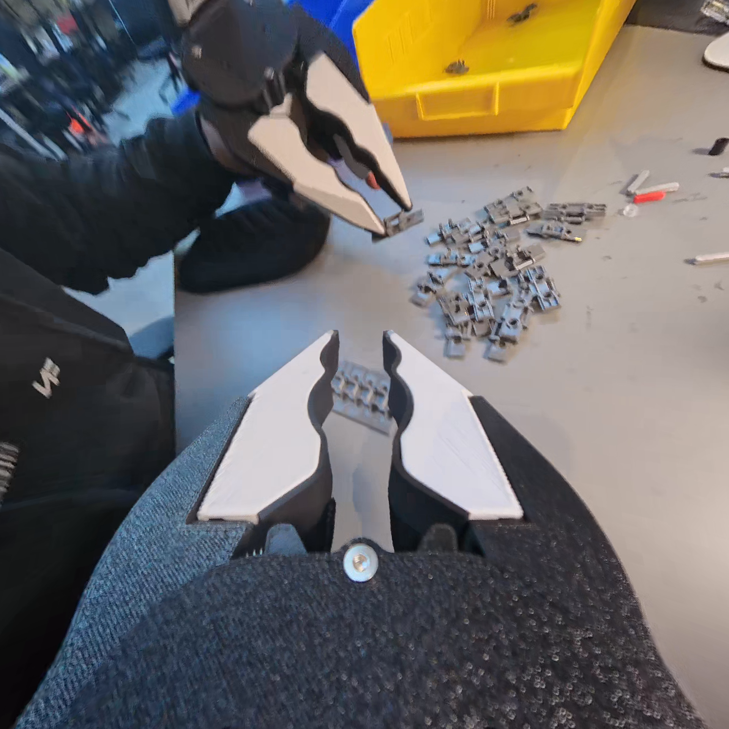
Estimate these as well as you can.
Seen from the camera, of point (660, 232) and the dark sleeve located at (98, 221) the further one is the dark sleeve located at (98, 221).
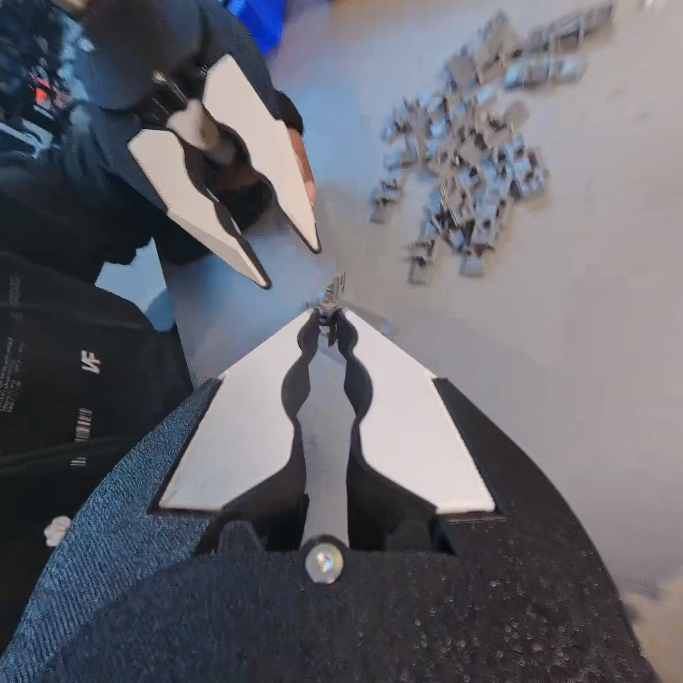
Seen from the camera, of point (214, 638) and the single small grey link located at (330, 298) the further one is the single small grey link located at (330, 298).
